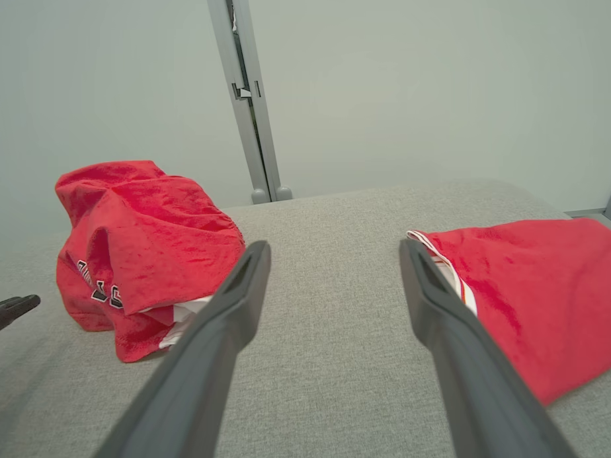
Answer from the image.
The red garment seen at (153,248) measures 17 centimetres across.
The red garment seen at (153,248) is at a depth of 27 centimetres.
